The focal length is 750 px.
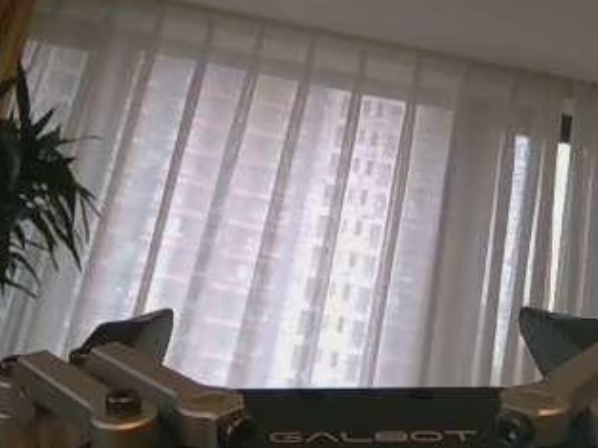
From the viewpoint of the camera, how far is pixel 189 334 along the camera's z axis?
245.1cm

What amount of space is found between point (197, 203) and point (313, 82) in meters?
0.592

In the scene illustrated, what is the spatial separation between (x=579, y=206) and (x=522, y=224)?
226 mm

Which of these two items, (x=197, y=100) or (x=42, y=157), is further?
(x=197, y=100)

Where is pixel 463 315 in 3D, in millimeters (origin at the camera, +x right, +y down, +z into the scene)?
(544, 297, 2512)

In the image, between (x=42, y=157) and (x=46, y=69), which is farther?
(x=46, y=69)

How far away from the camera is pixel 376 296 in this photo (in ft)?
8.222

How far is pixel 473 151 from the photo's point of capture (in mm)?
2623

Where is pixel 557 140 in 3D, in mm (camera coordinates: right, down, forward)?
(924, -302, 2659)

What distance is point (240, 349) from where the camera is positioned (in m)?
2.458

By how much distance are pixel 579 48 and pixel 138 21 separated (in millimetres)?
1533

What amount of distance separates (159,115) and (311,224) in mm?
660

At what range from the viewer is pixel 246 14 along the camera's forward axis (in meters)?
2.553

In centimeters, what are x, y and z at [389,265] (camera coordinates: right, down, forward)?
(30.2, 13.5, 253.0)

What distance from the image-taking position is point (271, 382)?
2407mm

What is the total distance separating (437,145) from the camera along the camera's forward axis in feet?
8.601

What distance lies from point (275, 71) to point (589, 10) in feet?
3.615

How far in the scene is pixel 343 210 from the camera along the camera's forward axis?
100.86 inches

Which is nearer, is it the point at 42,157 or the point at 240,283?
the point at 42,157

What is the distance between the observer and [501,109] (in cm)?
265.8

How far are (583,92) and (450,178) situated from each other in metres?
0.617
